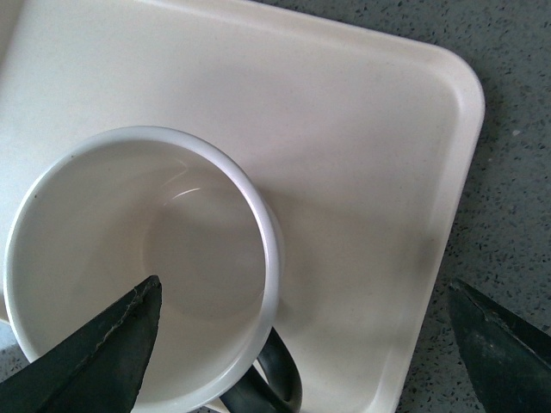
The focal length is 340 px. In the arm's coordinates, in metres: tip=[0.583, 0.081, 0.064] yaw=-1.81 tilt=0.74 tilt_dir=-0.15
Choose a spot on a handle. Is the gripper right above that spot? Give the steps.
Handle: at (251, 395)
Going straight down, the gripper lands at: (301, 287)
Gap right in the image ~ -0.017 m
Gap up in the image ~ -0.037 m
Image right, in the arm's axes = (cos(yaw), sin(yaw)) = (cos(-1.81), sin(-1.81)) = (-0.237, -0.972)
Image up, in the arm's axes = (-sin(yaw), cos(yaw)) = (0.972, -0.237)
Move = gap right * image right + gap up * image up = -0.017 * (-0.237, -0.972) + (-0.037) * (0.972, -0.237) = (-0.032, 0.025) m
Goal = tip + move = (0.583, 0.081) + (-0.032, 0.025) = (0.551, 0.106) m
Length of the move = sqrt((-0.032)**2 + 0.025**2) = 0.041 m
Lined up (within 0.02 m)? 0.041 >= 0.02, so no
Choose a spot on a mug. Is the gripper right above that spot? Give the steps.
Mug: at (75, 238)
Going straight down, the gripper lands at: (301, 287)
Gap right in the image ~ -0.093 m
Gap up in the image ~ 0.018 m
Image right, in the arm's axes = (cos(yaw), sin(yaw)) = (cos(-1.81), sin(-1.81)) = (-0.237, -0.972)
Image up, in the arm's axes = (-sin(yaw), cos(yaw)) = (0.972, -0.237)
Move = gap right * image right + gap up * image up = -0.093 * (-0.237, -0.972) + 0.018 * (0.972, -0.237) = (0.040, 0.086) m
Goal = tip + move = (0.583, 0.081) + (0.040, 0.086) = (0.623, 0.167) m
Length of the move = sqrt(0.040**2 + 0.086**2) = 0.095 m
Lined up (within 0.02 m)? 0.095 >= 0.02, so no
